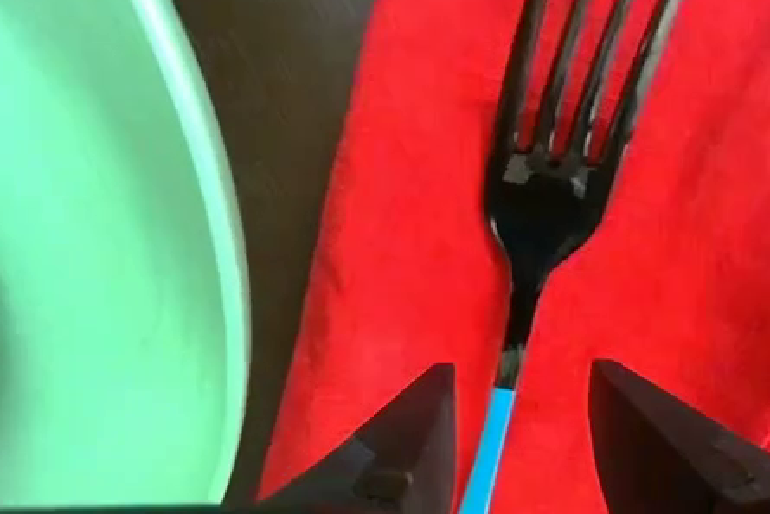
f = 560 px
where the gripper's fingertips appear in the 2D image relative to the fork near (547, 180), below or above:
below
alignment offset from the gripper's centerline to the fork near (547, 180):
1 cm to the right and 4 cm up
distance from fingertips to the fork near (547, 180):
4 cm
